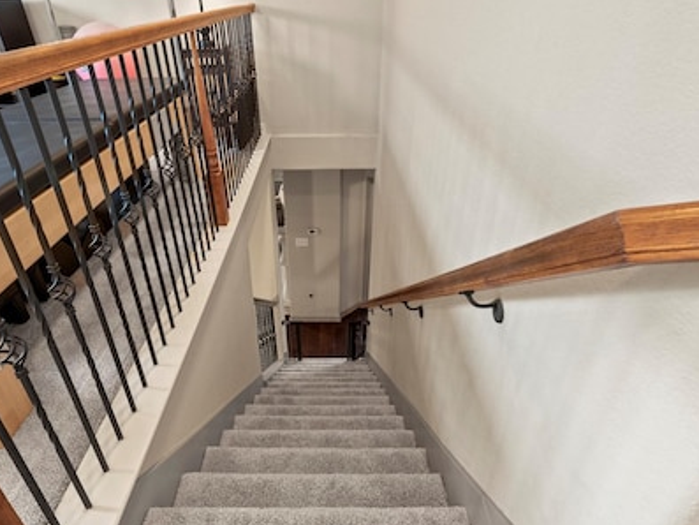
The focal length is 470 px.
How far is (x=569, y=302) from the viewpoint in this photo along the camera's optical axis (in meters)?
0.91

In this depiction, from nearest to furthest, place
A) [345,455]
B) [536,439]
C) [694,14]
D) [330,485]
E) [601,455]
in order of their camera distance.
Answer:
[694,14] < [601,455] < [536,439] < [330,485] < [345,455]

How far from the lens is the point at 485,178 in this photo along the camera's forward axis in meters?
1.42

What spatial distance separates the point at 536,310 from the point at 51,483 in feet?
4.22

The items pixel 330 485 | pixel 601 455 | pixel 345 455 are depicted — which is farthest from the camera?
pixel 345 455

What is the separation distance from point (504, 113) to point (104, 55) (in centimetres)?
99

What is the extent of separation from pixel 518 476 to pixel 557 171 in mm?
703

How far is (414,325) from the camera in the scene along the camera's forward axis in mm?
2758

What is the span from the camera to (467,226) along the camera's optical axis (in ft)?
5.26

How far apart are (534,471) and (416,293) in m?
0.98

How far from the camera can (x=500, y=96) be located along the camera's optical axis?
1.28 meters

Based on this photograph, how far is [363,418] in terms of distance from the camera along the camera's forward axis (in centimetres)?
271

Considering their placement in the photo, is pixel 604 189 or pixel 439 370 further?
pixel 439 370

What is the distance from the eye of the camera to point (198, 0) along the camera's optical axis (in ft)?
12.2

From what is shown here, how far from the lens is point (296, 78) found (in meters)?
4.08

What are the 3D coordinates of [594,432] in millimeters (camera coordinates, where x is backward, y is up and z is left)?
(-798, -279, -399)

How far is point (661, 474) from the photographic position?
64 centimetres

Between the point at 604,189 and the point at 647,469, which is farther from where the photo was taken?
the point at 604,189

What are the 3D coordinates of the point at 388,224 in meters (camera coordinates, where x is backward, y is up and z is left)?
(-3.62, 0.29, -0.29)

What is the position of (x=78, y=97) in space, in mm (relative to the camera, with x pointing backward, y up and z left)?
(-1103, 396, 655)

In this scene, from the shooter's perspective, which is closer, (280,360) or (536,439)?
(536,439)

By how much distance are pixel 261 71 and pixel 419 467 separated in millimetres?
3420

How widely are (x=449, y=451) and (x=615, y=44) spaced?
1.46 m
